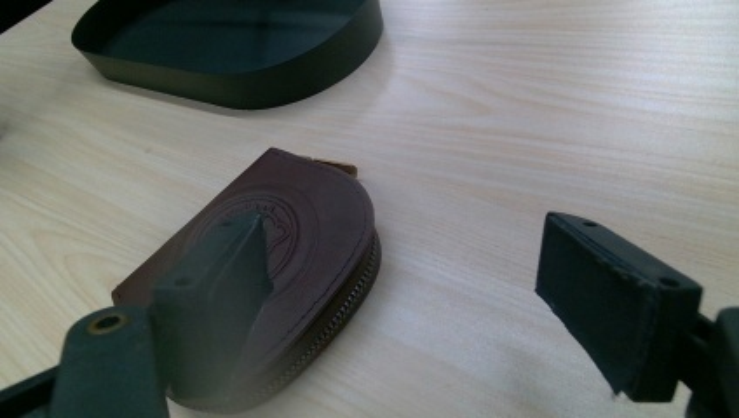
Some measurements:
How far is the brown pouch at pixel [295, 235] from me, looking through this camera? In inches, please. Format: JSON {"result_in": 6}
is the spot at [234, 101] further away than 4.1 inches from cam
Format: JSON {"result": true}
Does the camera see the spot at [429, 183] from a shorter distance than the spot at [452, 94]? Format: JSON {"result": true}
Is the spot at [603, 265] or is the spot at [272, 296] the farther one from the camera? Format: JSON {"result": "spot at [272, 296]"}
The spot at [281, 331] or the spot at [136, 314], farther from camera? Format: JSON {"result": "spot at [281, 331]"}
